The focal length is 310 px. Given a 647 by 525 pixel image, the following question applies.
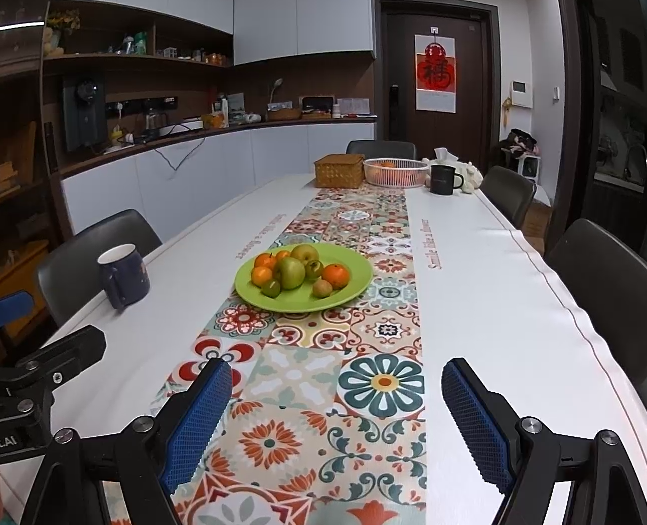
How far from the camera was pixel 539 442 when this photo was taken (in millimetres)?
59

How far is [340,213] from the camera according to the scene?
822 millimetres

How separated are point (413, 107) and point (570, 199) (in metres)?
1.41

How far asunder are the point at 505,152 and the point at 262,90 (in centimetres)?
195.7

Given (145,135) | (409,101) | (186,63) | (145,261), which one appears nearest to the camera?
(145,261)

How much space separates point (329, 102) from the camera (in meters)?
2.12

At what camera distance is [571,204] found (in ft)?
4.95

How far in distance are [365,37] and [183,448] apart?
7.355ft

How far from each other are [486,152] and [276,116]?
1.68 meters

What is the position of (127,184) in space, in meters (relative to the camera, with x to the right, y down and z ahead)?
(-0.819, -0.333, 1.078)

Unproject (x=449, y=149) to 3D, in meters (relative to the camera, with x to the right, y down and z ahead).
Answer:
(1.036, -0.954, 2.315)

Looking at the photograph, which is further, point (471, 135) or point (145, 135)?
point (471, 135)

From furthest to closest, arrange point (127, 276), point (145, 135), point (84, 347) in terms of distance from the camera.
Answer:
point (145, 135), point (127, 276), point (84, 347)

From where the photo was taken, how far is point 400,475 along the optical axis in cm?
20.9

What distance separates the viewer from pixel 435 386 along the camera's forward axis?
0.29 m

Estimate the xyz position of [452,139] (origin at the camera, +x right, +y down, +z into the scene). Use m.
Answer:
(1.052, -1.036, 2.266)

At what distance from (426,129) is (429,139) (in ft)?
0.28

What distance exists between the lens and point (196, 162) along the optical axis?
1520mm

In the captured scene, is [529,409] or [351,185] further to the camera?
[351,185]

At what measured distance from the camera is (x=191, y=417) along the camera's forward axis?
8.0cm

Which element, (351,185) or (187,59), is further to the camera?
(187,59)

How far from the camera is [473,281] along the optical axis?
0.48 meters

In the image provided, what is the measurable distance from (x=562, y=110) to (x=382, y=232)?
1774 millimetres
